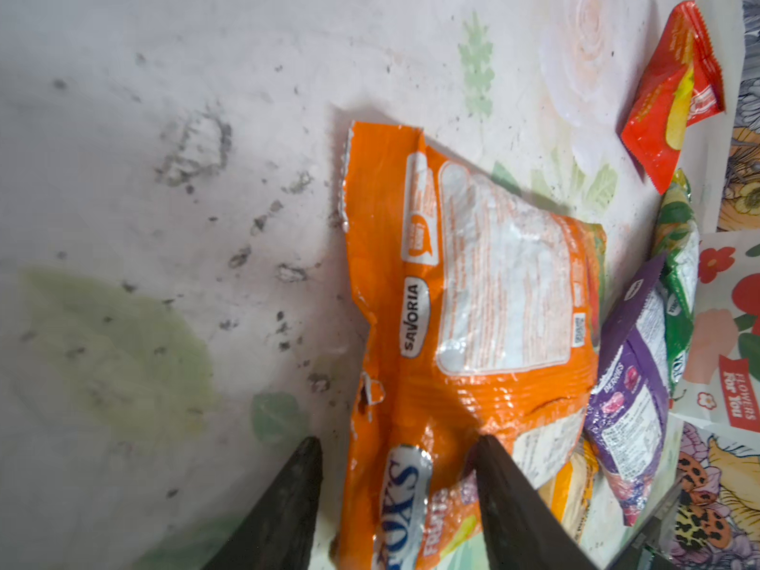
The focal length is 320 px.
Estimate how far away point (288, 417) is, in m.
0.087
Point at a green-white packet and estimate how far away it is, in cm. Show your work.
Position in the image: (676, 240)
Edges: (671, 393), (677, 169)
Span in the image = √((677 − 671)² + (393 − 169)²) = 224 px
Actual span ≈ 19.3 cm
Distance = focal length × actual span ÷ span in the image = 320 × 19.3 ÷ 224 = 27.6 cm
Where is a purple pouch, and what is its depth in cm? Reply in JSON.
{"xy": [629, 398], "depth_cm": 21.6}
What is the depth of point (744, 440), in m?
0.303
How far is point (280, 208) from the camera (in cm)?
8.1
